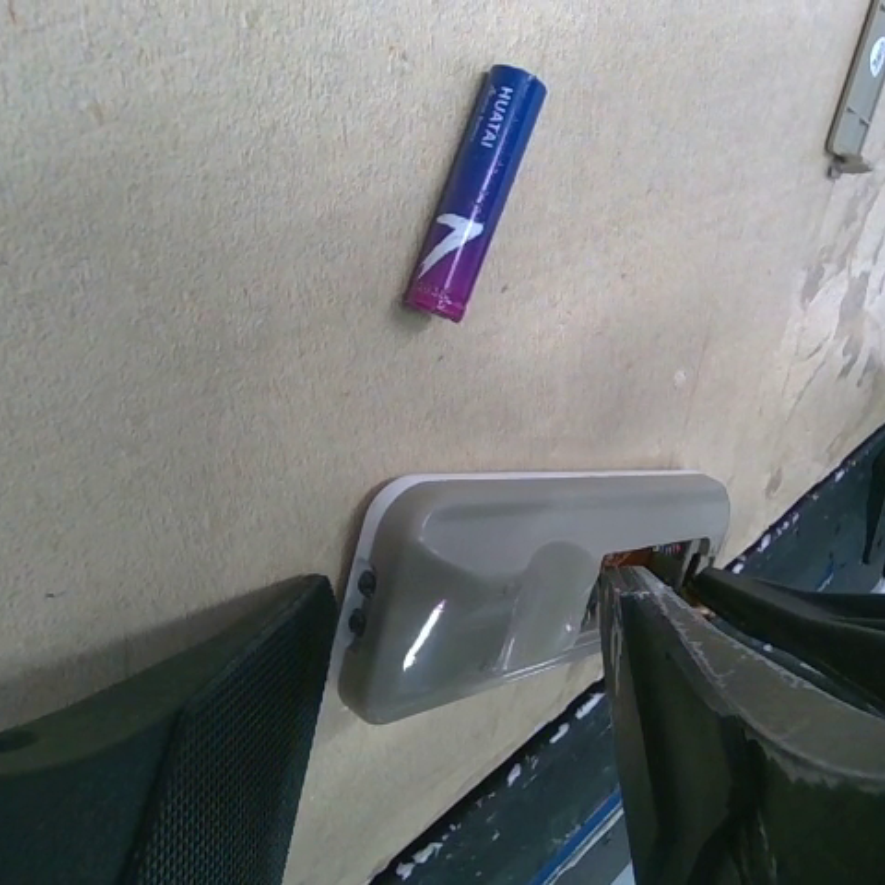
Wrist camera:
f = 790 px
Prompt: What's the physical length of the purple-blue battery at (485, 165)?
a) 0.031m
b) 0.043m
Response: b

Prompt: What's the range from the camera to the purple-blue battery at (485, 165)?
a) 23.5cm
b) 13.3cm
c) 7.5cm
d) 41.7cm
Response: b

